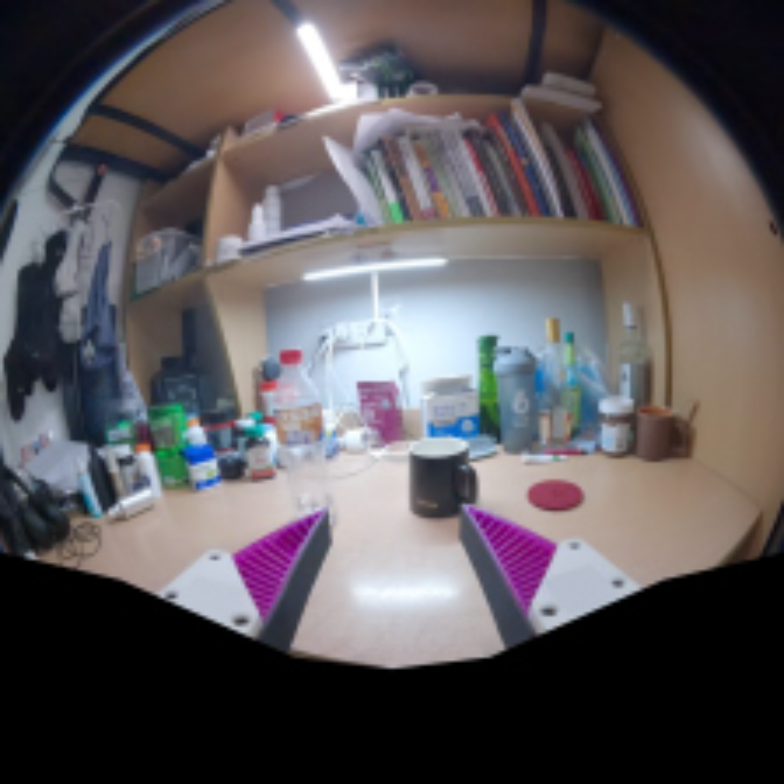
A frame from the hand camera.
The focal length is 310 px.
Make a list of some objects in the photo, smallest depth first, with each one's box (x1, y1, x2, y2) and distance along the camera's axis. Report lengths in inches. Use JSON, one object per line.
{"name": "black mug", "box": [410, 438, 480, 518], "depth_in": 15.9}
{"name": "red round coaster", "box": [528, 480, 584, 511], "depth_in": 16.2}
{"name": "book", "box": [567, 147, 602, 220], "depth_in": 18.0}
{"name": "book", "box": [396, 133, 438, 220], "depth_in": 19.4}
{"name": "book", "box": [462, 130, 500, 217], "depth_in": 20.0}
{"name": "book", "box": [438, 126, 486, 217], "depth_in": 20.1}
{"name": "clear glass bottle", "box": [616, 301, 651, 410], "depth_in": 20.7}
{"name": "gray shaker bottle", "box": [494, 346, 536, 455], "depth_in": 23.2}
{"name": "green bottle", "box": [480, 336, 500, 441], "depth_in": 27.1}

